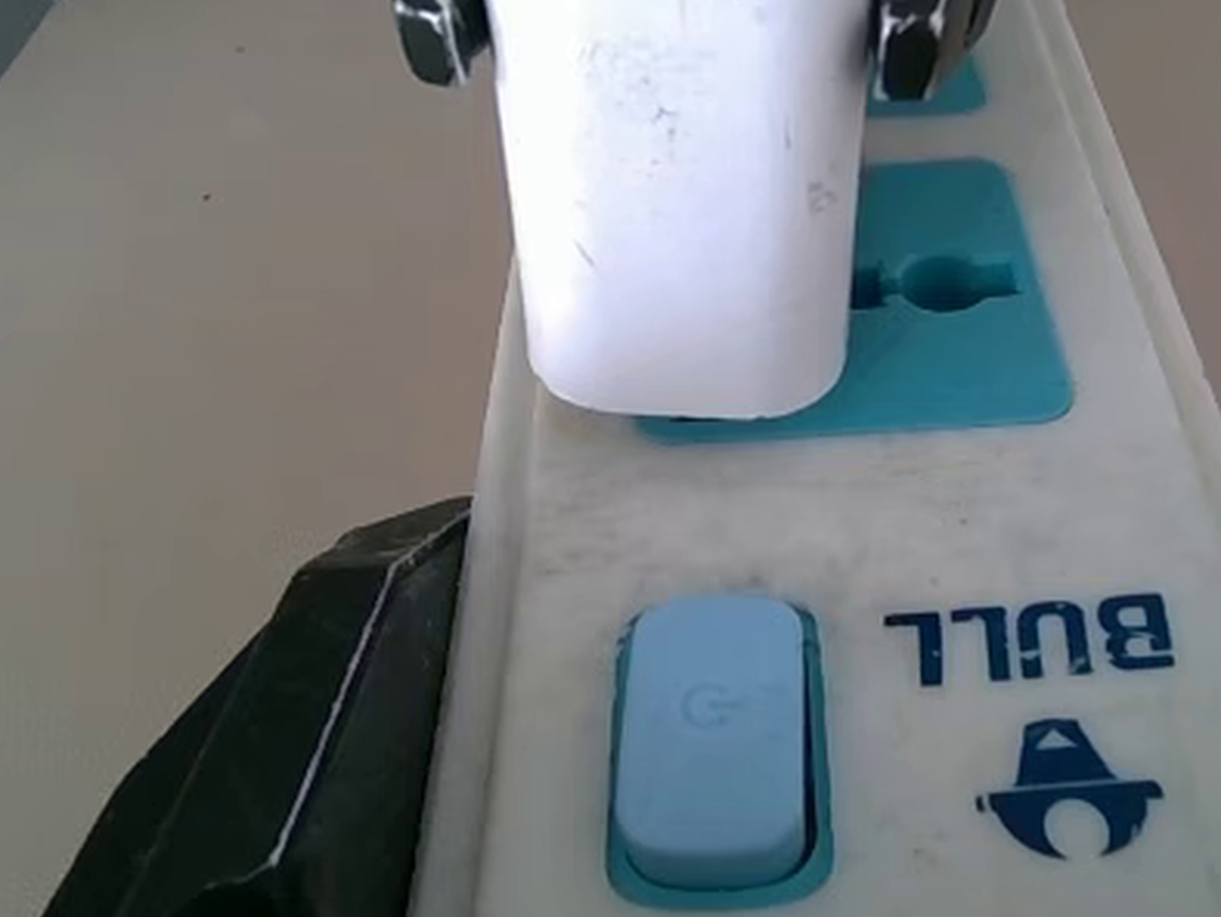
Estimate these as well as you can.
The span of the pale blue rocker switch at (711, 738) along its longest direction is two centimetres.
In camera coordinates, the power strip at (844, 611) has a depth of eight centimetres.
